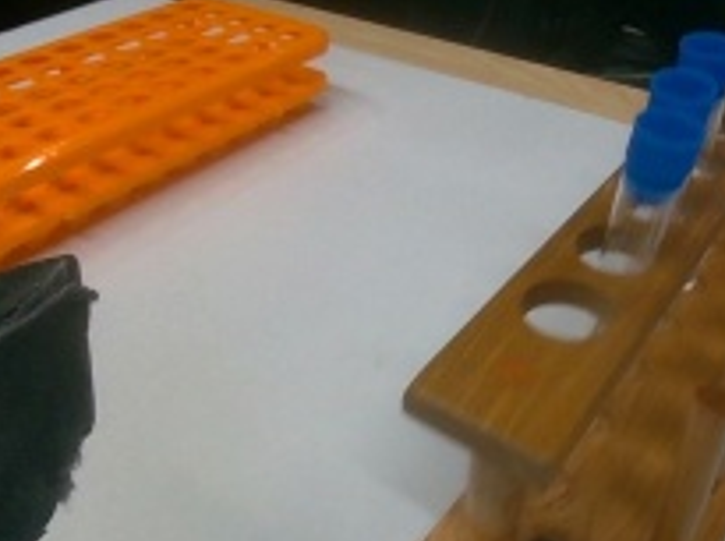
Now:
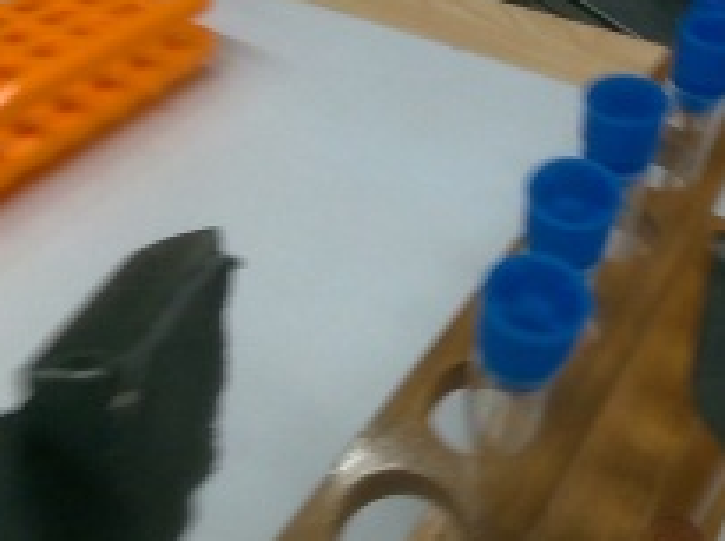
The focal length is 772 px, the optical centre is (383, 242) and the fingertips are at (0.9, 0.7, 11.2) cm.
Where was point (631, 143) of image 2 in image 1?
[715, 72]
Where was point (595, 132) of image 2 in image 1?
[689, 60]
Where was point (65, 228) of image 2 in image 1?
[208, 212]
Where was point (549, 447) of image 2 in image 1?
[666, 269]
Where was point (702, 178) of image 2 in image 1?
out of view
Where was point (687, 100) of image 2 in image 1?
out of view
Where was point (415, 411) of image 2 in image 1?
[566, 250]
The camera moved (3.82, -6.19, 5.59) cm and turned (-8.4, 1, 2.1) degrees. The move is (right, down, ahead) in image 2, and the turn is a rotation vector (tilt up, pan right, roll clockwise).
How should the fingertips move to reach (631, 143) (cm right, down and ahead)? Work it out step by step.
In image 1: (715, 72)
Lens distortion: small
Without the rotation = (715, 72) rotated by (8.4, -1, -2.1) degrees = (705, -62)
Parallax in y = -62 - 143 = -205 px
Pixels from centre = -62 - 242 = -304 px
Depth = (focal length * move down - pixels from centre * move ahead) / parallax = (772 * (-6.19) - (-304) * 5.59) / (-205) = (-4778.68 - (-1699.36)) / (-205) = -3079.32 / (-205) = 15.0 cm
Right of the camera = (x - centre x) * depth / focal length = (631 - 383) * 15.0 / 772 = 4.8 cm
Down from the camera = (y - centre y) * depth / focal length = (143 - 242) * 15.0 / 772 = -1.9 cm
From the fingertips = (right, down, depth) - fingertips = (4.8, -1.9, 15.0) - (0.9, 0.7, 11.2) = (3.9, -2.6, 3.8) cm
Would closing now pinch that exact spot? no
